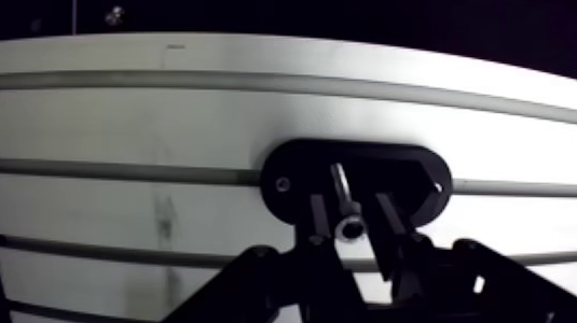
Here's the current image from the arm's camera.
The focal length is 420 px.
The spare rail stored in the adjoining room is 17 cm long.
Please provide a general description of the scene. A pale, slotted work surface fills most of the view, with a black, rounded plate resting on it. Black gripper fingers reach in from the bottom of the photo, and a shiny metal bolt is visible near their tips.
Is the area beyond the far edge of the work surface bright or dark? Dark
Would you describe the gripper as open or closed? Partly open
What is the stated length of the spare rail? The spare rail is stated to be 17 cm long.
I want to know how far the black oval holder near x=415, y=181 is from the camera. Tell me briefly. 21.2 cm, roughly.
